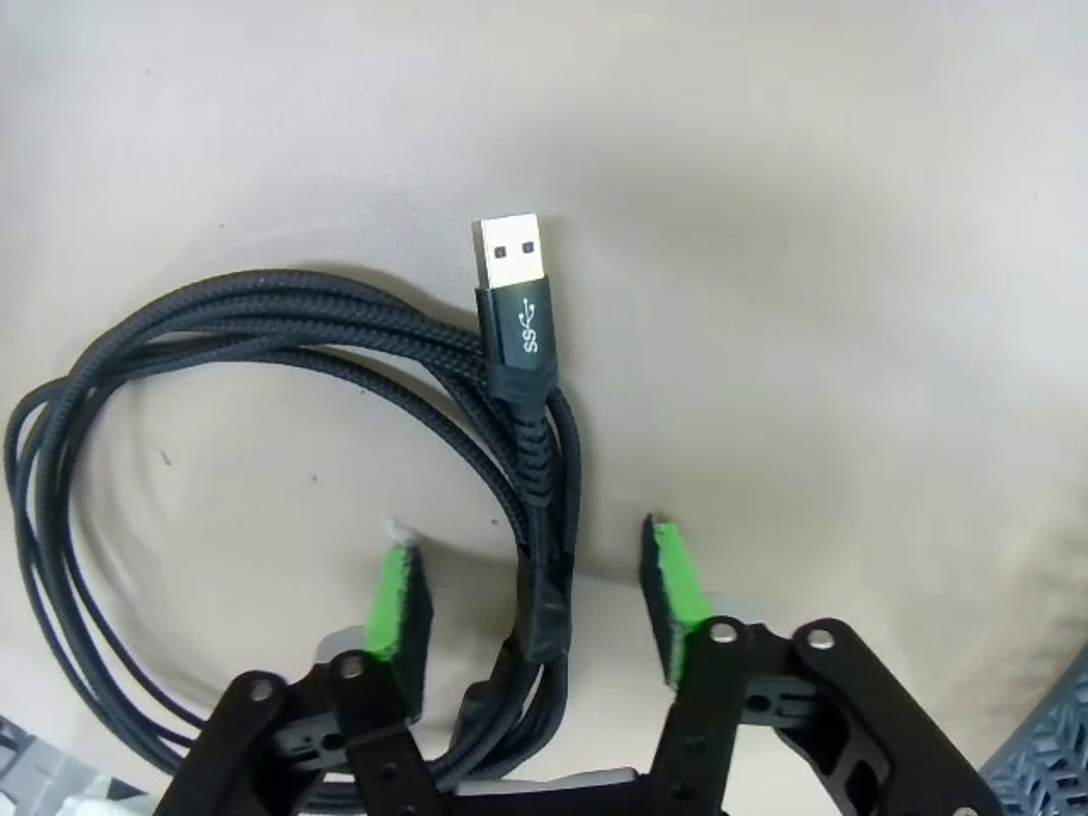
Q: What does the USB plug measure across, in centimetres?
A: 1.3cm
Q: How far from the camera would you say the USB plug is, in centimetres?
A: 10.6cm
